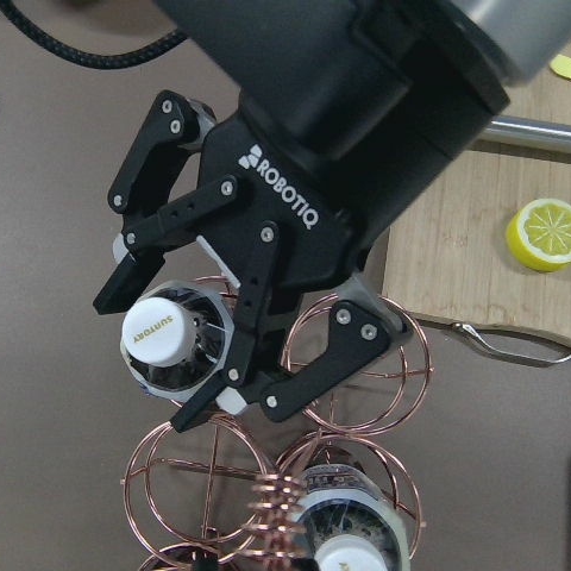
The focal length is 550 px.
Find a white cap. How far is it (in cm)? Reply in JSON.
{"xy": [158, 327], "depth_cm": 25.0}
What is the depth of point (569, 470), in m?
0.438
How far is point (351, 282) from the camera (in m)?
0.200
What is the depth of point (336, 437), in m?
0.438
